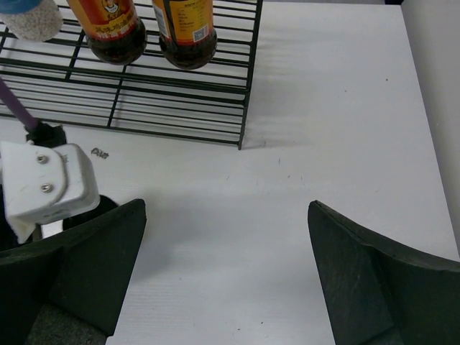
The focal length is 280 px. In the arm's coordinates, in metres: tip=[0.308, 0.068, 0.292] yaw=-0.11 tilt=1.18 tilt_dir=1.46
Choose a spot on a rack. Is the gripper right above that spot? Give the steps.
Rack: at (147, 96)
Spot straight below the gripper: (229, 241)
Error right in the image: about -0.141 m
Error up in the image: about 0.234 m
Image right, in the arm's axes = (cos(yaw), sin(yaw)) = (cos(-0.11), sin(-0.11)) = (0.994, -0.110)
Image up, in the arm's axes = (-sin(yaw), cos(yaw)) = (0.110, 0.994)
Move = error right * image right + error up * image up = -0.141 * (0.994, -0.110) + 0.234 * (0.110, 0.994) = (-0.114, 0.248) m
Target = tip + move = (0.308, 0.068) + (-0.114, 0.248) = (0.194, 0.316) m
Distance to move = sqrt((-0.114)^2 + 0.248^2) = 0.273 m
Lined up (within 0.02 m)? 0.273 >= 0.02, so no
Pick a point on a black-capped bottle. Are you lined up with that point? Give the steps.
Black-capped bottle: at (111, 23)
Spot straight below the gripper: (229, 241)
Error right in the image: about -0.116 m
Error up in the image: about 0.190 m
Image right, in the arm's axes = (cos(yaw), sin(yaw)) = (cos(-0.11), sin(-0.11)) = (0.994, -0.110)
Image up, in the arm's axes = (-sin(yaw), cos(yaw)) = (0.110, 0.994)
Move = error right * image right + error up * image up = -0.116 * (0.994, -0.110) + 0.190 * (0.110, 0.994) = (-0.094, 0.202) m
Target = tip + move = (0.308, 0.068) + (-0.094, 0.202) = (0.214, 0.270) m
Distance to move = sqrt((-0.094)^2 + 0.202^2) = 0.223 m
Lined up (within 0.02 m)? 0.223 >= 0.02, so no
